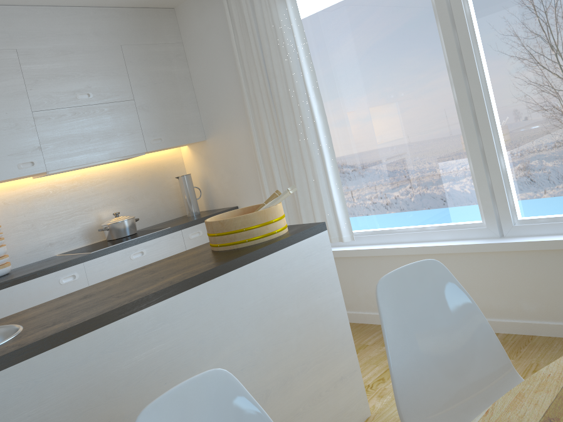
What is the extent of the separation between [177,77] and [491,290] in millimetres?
2894

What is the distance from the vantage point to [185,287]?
80.9 inches

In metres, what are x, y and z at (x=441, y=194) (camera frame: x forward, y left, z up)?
(3.44, -0.98, 0.11)

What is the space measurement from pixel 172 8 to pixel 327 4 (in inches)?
62.2

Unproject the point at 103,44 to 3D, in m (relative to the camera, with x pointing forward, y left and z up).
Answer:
(4.09, 1.34, 1.25)

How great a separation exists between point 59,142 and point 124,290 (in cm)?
206

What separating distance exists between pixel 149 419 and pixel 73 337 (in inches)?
28.2

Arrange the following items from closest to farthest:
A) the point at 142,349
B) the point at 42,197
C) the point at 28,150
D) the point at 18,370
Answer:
1. the point at 18,370
2. the point at 142,349
3. the point at 28,150
4. the point at 42,197

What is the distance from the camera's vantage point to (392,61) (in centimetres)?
342

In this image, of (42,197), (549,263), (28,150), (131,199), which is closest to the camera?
(549,263)

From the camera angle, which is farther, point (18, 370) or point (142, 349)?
point (142, 349)

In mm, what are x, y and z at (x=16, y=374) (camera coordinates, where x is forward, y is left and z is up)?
(1626, 761, -468)

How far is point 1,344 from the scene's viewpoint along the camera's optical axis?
1.73m

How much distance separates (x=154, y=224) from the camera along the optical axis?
4.73 metres

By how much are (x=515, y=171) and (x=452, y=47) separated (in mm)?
781

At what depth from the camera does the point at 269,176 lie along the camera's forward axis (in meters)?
4.18

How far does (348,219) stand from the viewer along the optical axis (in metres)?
3.80

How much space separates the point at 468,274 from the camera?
11.0ft

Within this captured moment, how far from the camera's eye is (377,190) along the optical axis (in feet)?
12.3

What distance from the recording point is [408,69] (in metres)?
3.37

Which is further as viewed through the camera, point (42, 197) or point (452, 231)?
point (42, 197)

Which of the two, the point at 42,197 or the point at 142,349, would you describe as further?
the point at 42,197

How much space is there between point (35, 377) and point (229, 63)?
3.11 metres
